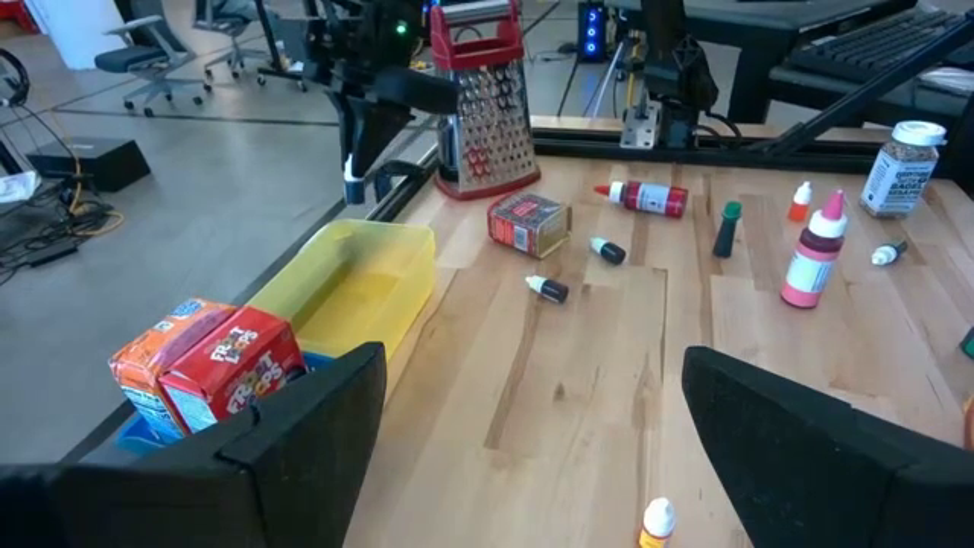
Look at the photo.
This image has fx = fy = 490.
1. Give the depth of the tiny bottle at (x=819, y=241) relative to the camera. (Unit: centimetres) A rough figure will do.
roughly 39 centimeters
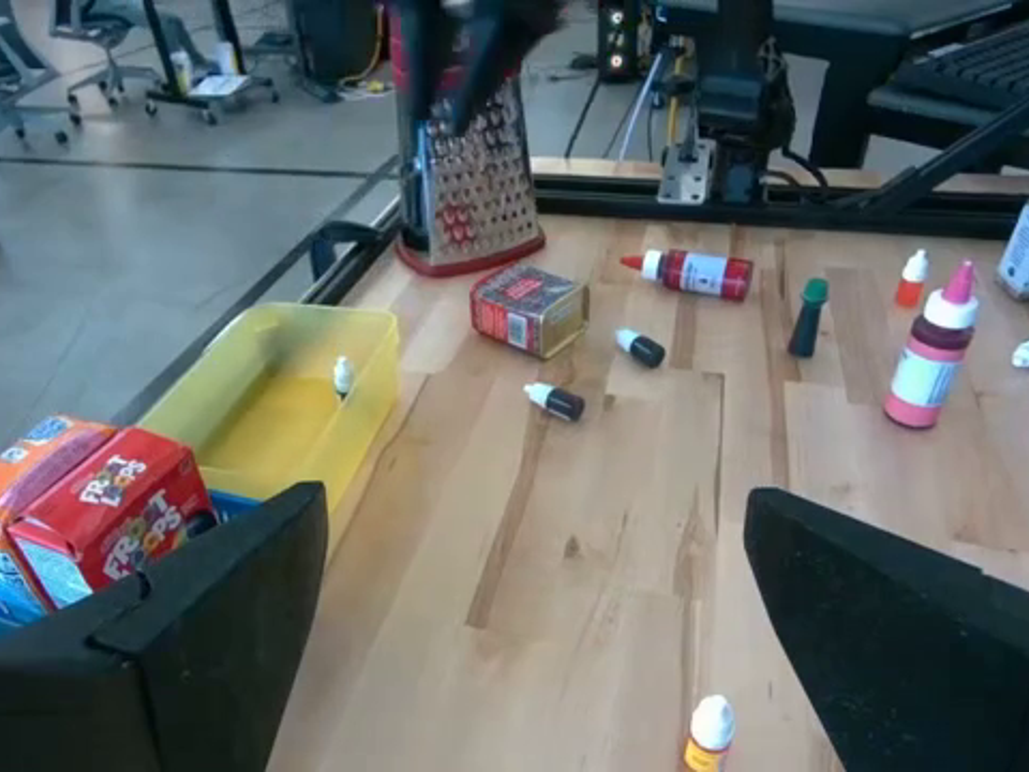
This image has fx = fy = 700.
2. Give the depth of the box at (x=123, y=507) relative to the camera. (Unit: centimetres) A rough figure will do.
roughly 30 centimeters
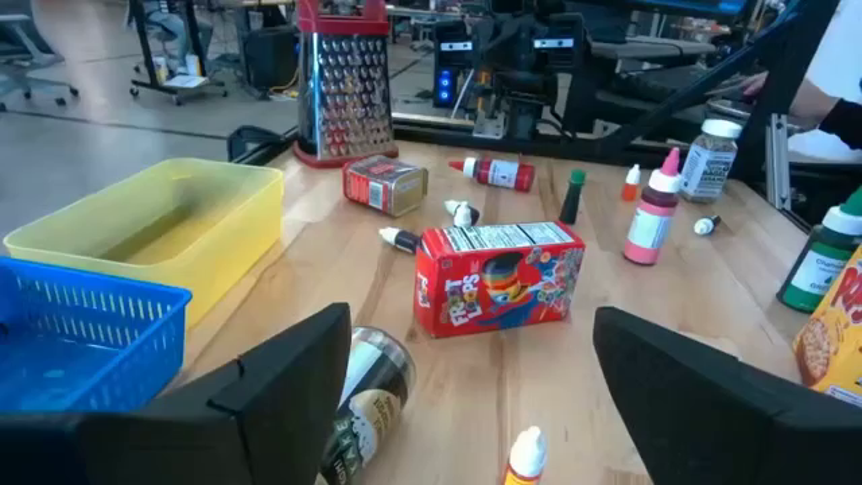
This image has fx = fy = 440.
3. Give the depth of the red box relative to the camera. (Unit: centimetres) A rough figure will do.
roughly 30 centimeters
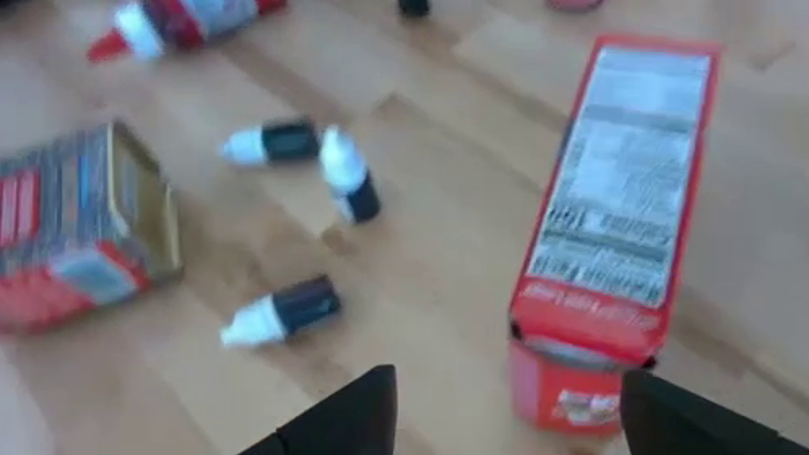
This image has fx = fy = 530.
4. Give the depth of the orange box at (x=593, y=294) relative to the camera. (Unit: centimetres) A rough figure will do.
roughly 14 centimeters
